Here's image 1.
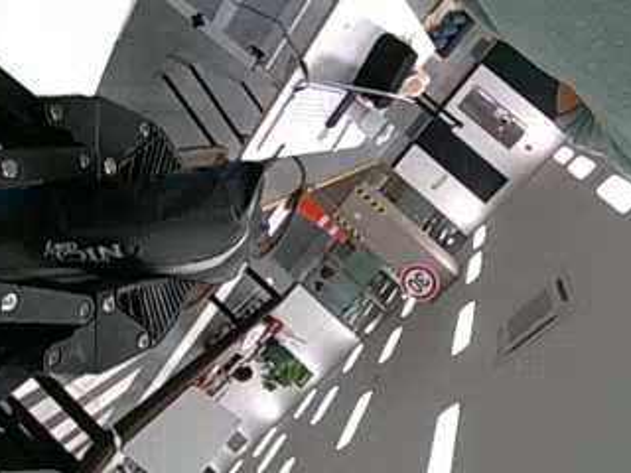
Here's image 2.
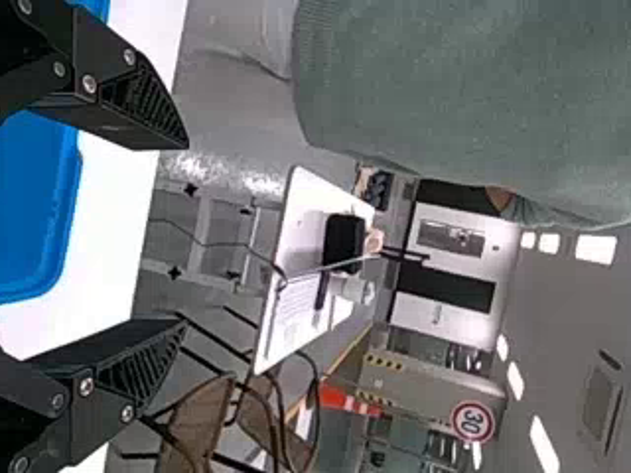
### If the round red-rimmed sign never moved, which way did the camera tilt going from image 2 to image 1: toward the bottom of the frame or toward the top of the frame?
toward the bottom of the frame

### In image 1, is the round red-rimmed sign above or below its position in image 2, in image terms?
above

